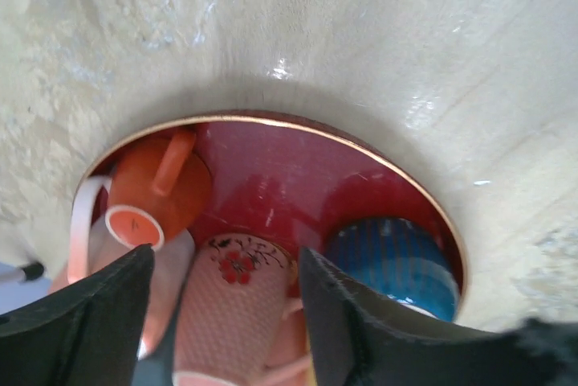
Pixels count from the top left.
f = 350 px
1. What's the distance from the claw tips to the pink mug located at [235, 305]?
The fingertips are 92 mm from the pink mug located at [235, 305].
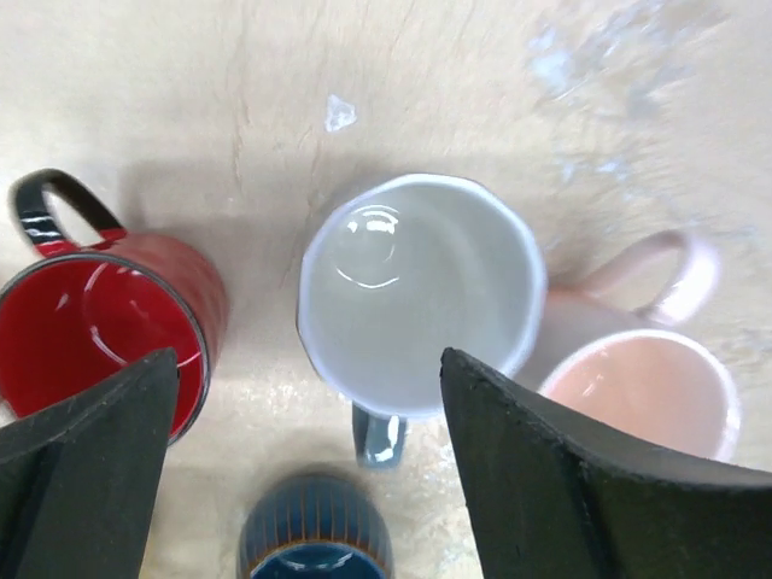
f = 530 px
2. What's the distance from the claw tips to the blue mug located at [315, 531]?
The fingertips are 141 mm from the blue mug located at [315, 531].
